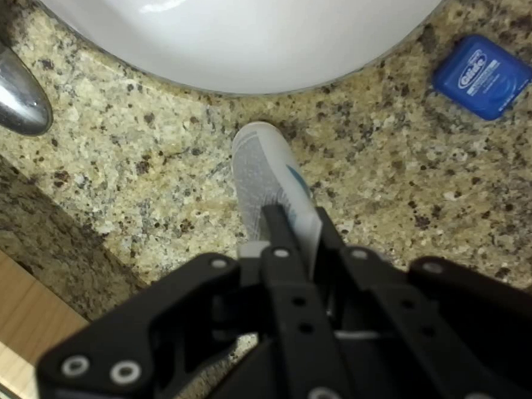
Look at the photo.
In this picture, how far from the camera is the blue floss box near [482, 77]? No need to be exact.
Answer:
It's about 28 cm away.
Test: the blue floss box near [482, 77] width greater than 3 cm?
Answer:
yep
